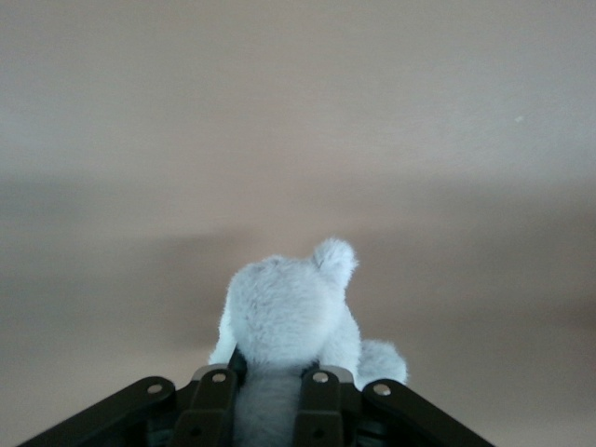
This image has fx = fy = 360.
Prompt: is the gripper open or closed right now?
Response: it's partly open, with its fingers apart around a soft toy.

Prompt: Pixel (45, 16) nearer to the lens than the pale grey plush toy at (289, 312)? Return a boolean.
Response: false

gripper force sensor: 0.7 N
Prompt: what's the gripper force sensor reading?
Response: it's reading 0.7 N.

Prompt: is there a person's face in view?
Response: no, there isn't.

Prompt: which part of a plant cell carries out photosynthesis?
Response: the chloroplasts carry out photosynthesis.

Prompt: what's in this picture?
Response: a fuzzy, pale plush toy sits between the black fingers of a gripper, in front of a plain, blurry beige-grey surface.

